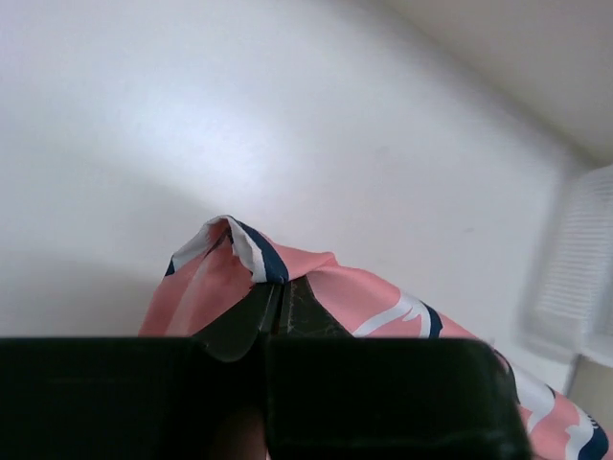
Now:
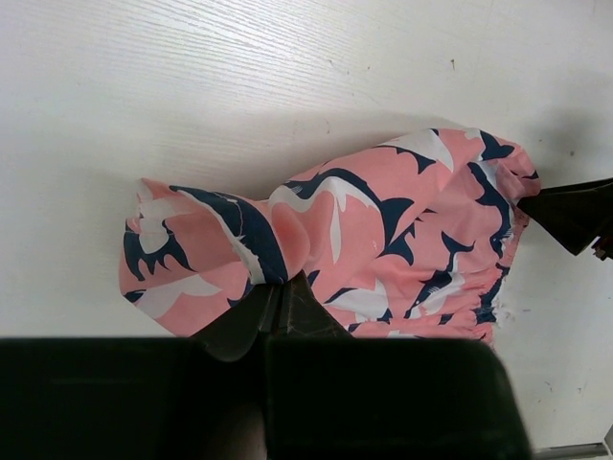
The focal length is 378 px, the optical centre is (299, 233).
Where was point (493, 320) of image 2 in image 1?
hidden
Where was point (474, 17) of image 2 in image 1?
[398, 122]
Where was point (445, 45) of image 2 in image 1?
[379, 135]
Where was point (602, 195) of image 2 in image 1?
moved
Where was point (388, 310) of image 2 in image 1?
hidden
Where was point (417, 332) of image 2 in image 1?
hidden
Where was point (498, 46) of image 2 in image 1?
[414, 143]
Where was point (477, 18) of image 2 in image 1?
[400, 122]
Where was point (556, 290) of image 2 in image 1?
hidden
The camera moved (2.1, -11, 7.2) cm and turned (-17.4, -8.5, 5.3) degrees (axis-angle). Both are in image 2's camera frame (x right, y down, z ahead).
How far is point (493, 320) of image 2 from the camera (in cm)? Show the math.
Same point in image 1: hidden, so can't triangulate
Estimated depth ≈ 48.8 cm
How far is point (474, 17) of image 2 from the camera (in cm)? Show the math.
Same point in image 1: (398, 122)
Lens distortion: small
Without the rotation = (398, 122) rotated by (17.4, 8.5, -5.3) degrees = (464, -45)
Parallax in y = -45 − 17 = -62 px
Pixels from centre = -45 − 233 = -278 px
Depth = (focal length × move down − pixels from centre × move ahead) ÷ parallax = (378 × (-11) − (-278) × 7.2) ÷ (-62) = (-4158 − (-2001.6)) ÷ (-62) = -2156.4 ÷ (-62) = 34.8 cm
